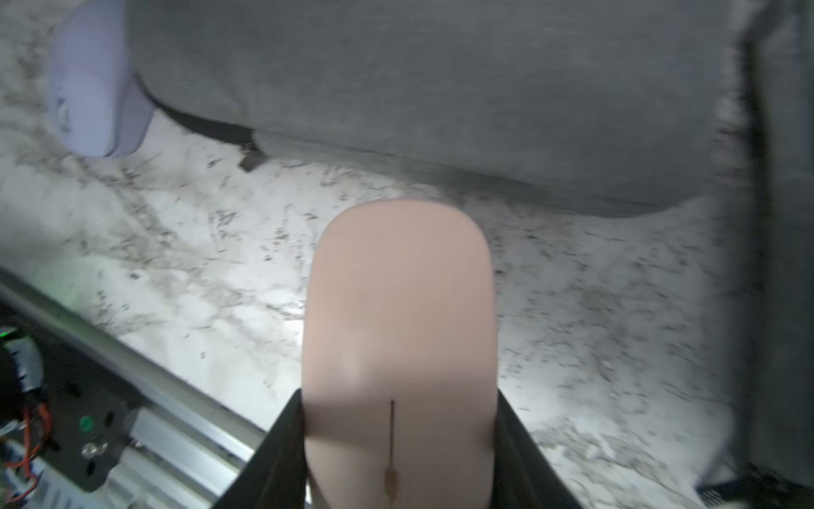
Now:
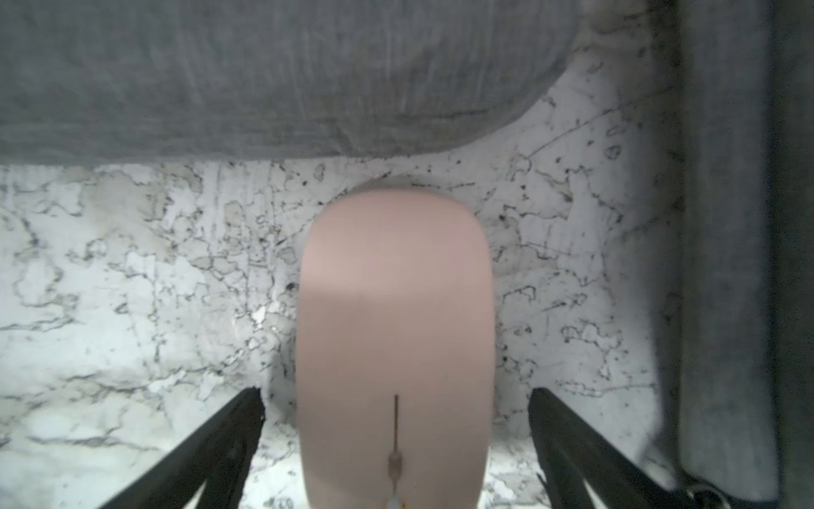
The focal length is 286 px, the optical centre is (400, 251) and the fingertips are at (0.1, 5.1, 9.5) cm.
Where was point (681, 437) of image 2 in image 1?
[752, 438]
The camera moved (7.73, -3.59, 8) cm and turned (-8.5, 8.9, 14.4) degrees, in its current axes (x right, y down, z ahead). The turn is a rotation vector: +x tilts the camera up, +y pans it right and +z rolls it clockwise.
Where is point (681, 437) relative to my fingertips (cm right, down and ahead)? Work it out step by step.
Same point in image 1: (752, 438)
Lens distortion: small
With the camera's turn undone = (752, 438) rotated by (8.5, -8.9, -14.4) degrees = (666, 293)
Shift in y = 293 - 437 = -144 px
Pixels from centre = 293 - 251 = 42 px
Depth = (focal length * move down - pixels from centre * move ahead) / shift = (286 * (-3.59) - 42 * 8) / (-144) = (-1026.74 - 336) / (-144) = -1362.74 / (-144) = 9.5 cm
Right of the camera: about 9.4 cm
Down from the camera: about 5.8 cm
From the fingertips = (right, down, depth) - fingertips = (9.4, 5.8, 9.5) - (0.1, 5.1, 9.5) = (9.3, 0.7, 0.0) cm
Between the fingers? no
